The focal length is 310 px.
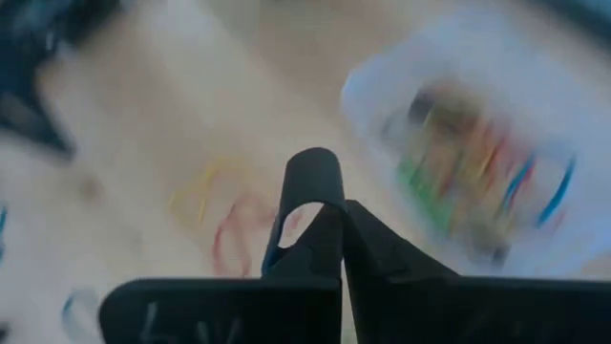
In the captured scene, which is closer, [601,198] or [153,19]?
[601,198]

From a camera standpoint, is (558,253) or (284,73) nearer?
(558,253)

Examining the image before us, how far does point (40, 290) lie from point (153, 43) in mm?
309

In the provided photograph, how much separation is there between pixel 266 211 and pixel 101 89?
0.265m

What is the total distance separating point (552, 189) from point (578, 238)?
4.5cm

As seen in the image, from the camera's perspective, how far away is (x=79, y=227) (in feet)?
1.120

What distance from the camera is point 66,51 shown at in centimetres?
40.4

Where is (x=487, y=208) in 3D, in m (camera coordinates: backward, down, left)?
(-0.283, 0.033, -0.169)

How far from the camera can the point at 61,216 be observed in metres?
0.348

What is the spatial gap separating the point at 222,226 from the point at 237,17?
0.825ft

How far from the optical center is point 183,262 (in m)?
0.315

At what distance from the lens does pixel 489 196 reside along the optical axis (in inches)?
11.24

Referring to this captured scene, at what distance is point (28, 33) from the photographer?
376 millimetres

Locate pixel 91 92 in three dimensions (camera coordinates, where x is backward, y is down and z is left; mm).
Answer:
(-382, -100, 264)

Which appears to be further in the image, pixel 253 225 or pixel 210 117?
pixel 210 117

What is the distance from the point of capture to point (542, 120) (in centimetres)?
29.5

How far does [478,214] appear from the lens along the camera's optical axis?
283mm

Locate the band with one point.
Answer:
(307,172)
